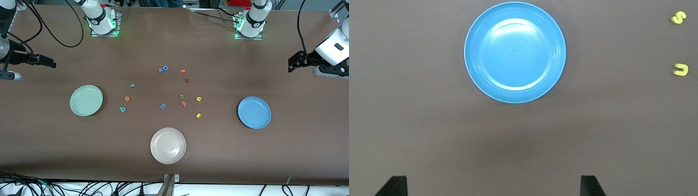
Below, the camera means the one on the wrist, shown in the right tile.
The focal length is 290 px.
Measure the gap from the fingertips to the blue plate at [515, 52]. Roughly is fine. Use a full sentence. The blue plate at [515, 52] is located 43 cm from the end effector's fingertips.
